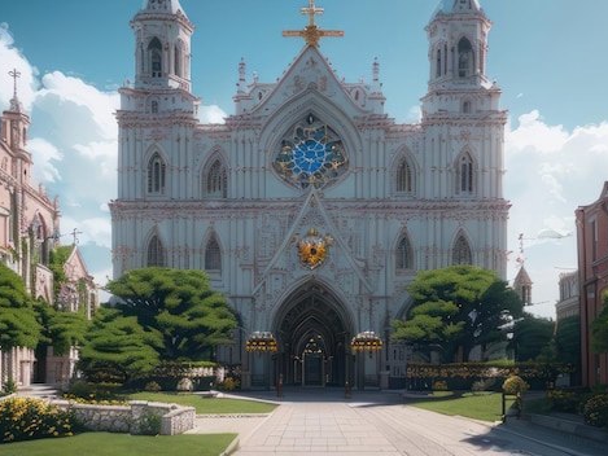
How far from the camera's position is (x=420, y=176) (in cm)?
7791

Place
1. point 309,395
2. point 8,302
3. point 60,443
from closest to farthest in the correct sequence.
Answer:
point 60,443 < point 8,302 < point 309,395

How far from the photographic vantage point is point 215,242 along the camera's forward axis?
78124 millimetres

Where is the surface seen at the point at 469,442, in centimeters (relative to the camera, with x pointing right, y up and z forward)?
(558, -721, 3352)

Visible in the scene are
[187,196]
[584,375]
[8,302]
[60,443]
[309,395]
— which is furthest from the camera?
[187,196]

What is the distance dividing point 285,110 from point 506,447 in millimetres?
50748

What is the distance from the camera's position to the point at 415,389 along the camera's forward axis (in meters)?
65.2

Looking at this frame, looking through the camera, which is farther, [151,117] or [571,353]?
[151,117]

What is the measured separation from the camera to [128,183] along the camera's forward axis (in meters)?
78.2

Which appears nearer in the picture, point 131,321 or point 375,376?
point 131,321

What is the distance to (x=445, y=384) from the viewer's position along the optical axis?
63935 mm

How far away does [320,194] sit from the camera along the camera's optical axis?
7714cm

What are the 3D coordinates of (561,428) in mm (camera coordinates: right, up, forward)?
(9358, -7265, 36218)

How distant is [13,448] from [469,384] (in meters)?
40.6

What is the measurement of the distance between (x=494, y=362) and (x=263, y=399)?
16.9 meters

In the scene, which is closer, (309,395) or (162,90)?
(309,395)

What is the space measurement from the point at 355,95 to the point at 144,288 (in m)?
24.8

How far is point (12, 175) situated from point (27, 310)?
16.5 meters

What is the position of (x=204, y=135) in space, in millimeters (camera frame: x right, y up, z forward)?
(-7963, 7395, 79363)

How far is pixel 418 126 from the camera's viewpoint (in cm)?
7909

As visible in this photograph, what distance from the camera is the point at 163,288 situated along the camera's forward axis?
2644 inches

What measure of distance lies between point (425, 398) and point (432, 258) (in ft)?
61.7

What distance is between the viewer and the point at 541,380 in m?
64.7
